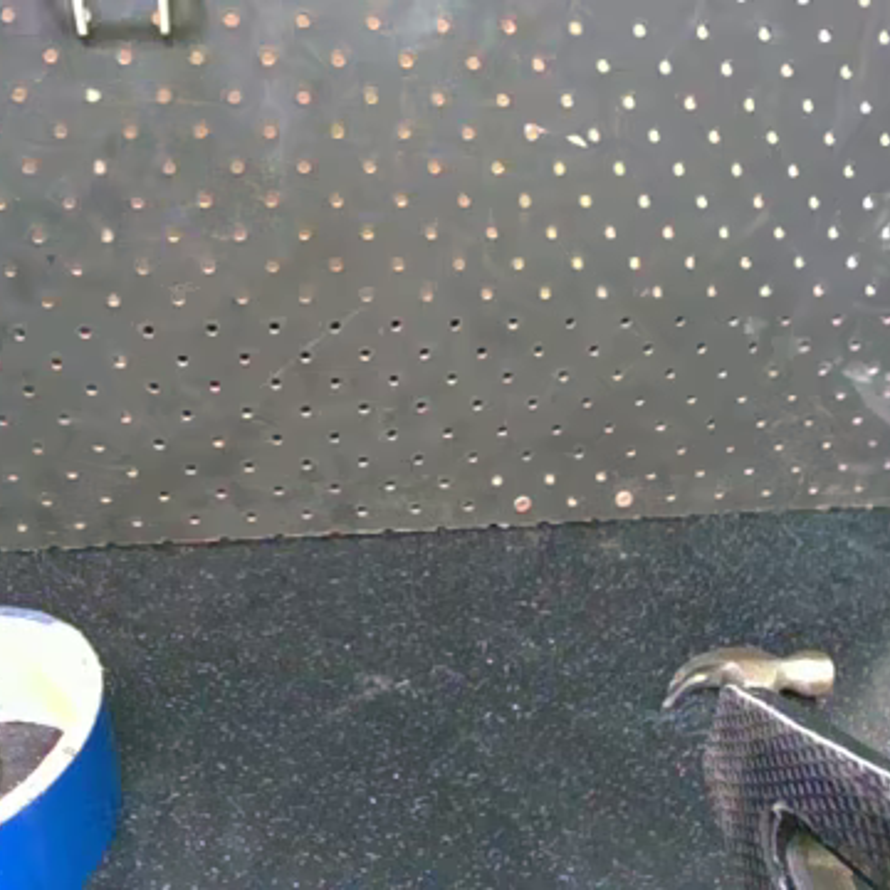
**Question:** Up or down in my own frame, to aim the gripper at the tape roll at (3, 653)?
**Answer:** down

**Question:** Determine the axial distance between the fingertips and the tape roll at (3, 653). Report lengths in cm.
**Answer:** roughly 13.0 cm

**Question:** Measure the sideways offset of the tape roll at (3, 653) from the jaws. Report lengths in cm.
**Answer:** left 12.0 cm

